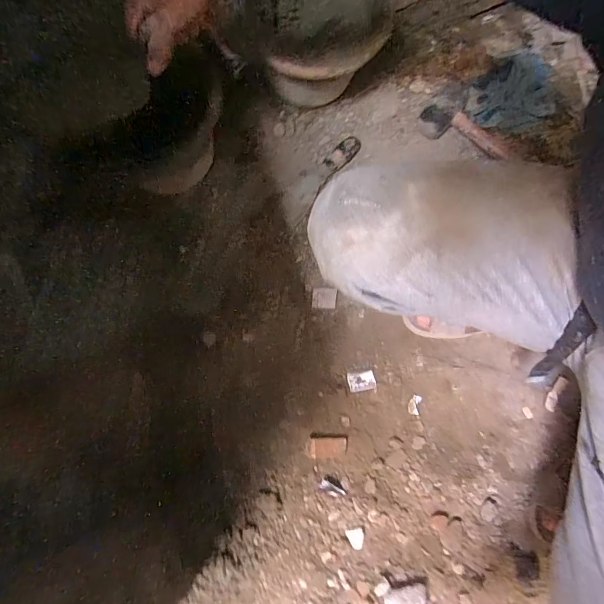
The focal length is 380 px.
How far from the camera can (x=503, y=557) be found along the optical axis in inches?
21.86

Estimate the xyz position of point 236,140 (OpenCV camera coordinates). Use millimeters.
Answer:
(-121, -298, 702)

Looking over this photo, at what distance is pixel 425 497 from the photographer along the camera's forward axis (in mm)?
570

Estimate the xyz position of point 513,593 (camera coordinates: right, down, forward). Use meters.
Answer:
(0.303, 0.418, 0.547)

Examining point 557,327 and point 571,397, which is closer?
point 557,327

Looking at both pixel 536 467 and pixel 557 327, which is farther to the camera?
pixel 536 467

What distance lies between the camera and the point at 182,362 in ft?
2.035

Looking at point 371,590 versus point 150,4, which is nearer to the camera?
point 150,4

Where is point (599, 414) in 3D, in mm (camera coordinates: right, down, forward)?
(298, 113, 382)

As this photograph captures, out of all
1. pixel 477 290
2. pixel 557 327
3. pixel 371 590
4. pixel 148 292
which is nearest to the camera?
pixel 477 290

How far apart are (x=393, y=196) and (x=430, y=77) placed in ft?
2.005

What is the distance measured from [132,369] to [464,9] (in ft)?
3.076

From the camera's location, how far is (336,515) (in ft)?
1.871

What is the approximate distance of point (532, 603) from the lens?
0.542 m

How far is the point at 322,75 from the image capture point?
0.590 m

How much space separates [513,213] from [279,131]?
51.6 centimetres

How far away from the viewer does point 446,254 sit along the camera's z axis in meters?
0.310

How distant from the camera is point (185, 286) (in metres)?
0.658

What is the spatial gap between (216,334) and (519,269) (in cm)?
45.1

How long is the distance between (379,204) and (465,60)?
0.668 meters

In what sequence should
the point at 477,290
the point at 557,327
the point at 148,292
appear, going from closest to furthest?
the point at 477,290 < the point at 557,327 < the point at 148,292

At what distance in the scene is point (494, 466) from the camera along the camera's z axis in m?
0.585

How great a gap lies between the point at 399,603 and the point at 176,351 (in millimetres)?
488
